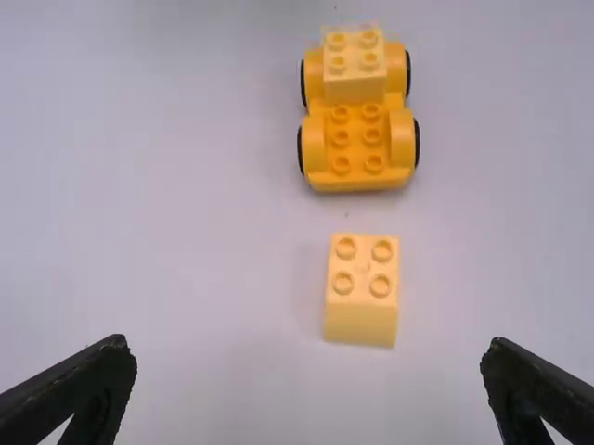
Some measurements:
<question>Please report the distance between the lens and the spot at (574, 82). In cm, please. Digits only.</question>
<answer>20.7</answer>
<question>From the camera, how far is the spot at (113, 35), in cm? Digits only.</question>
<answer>28.1</answer>
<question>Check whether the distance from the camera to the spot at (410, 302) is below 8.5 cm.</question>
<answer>nope</answer>
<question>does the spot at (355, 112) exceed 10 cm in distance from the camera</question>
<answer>yep</answer>
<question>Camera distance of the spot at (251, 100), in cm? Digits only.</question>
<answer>23.5</answer>
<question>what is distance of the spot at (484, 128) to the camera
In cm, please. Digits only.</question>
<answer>20.4</answer>
